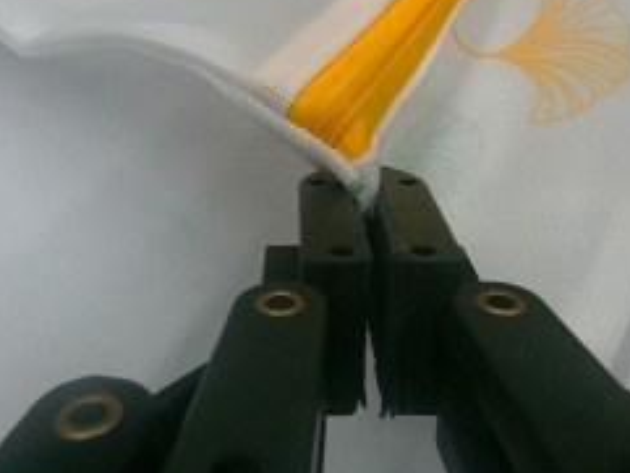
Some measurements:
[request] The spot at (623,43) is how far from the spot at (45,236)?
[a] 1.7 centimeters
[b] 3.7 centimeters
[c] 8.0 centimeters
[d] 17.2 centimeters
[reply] [d] 17.2 centimeters
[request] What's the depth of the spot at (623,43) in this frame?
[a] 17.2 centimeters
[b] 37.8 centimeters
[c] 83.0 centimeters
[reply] [a] 17.2 centimeters
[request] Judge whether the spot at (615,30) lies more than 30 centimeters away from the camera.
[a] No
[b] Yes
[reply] [a] No
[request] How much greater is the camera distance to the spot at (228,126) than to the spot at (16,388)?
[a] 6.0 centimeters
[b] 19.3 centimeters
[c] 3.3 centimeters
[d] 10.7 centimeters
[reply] [c] 3.3 centimeters
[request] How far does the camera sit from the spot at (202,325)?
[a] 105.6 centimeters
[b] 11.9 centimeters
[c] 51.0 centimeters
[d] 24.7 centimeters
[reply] [b] 11.9 centimeters
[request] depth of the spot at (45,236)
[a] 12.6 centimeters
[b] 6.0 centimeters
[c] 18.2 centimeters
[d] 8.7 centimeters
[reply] [a] 12.6 centimeters
